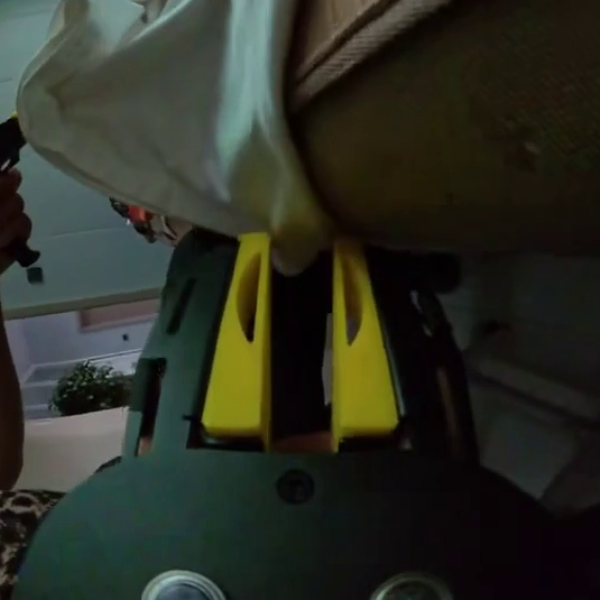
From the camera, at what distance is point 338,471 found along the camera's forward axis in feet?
0.170

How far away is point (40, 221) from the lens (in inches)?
73.70

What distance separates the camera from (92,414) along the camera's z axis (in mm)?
2838

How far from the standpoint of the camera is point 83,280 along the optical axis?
214.7 cm

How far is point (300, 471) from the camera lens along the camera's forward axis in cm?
5.2

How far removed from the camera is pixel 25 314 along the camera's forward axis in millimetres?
2019

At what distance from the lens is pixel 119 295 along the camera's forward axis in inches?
90.92
